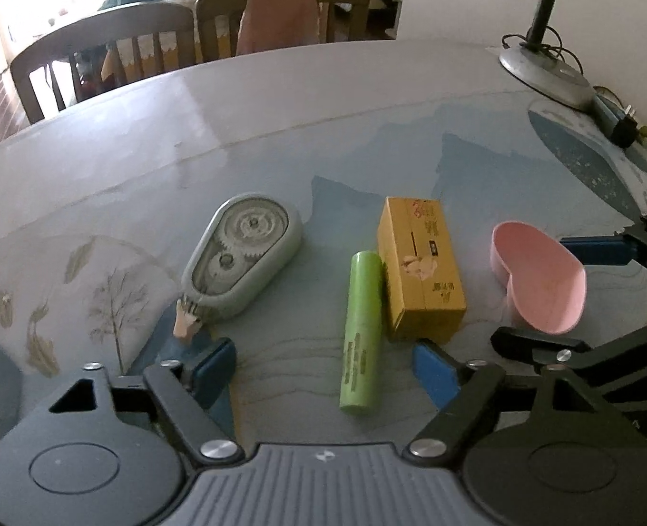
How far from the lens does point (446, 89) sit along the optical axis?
13.74 inches

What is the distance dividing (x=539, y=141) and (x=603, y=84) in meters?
0.469

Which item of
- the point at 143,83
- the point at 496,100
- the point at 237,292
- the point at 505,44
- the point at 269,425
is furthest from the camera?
the point at 505,44

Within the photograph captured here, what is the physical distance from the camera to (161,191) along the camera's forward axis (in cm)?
22.4

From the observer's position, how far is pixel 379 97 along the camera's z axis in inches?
12.57

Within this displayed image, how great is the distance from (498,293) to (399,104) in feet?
0.695

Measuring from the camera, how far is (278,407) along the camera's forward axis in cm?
15.0

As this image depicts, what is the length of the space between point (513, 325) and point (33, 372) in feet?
0.868

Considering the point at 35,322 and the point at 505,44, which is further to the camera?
the point at 505,44

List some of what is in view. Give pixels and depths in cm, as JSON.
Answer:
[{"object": "yellow box", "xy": [420, 270], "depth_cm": 16.0}, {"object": "grey-green correction tape dispenser", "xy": [245, 257], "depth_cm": 17.9}, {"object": "pink heart-shaped dish", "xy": [542, 287], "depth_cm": 17.8}, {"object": "green tube", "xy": [361, 331], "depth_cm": 15.8}]

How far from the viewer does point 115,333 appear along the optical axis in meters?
0.162

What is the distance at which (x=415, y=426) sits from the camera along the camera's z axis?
0.148m

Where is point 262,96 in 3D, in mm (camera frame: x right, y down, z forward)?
(-57, -155, 305)

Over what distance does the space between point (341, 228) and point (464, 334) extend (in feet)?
0.311

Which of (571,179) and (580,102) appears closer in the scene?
(571,179)

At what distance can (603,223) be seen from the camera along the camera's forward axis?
24.4 centimetres

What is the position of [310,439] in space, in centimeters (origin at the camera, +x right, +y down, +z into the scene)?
(-0.6, 7.7, 14.2)

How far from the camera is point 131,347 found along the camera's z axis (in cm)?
15.9
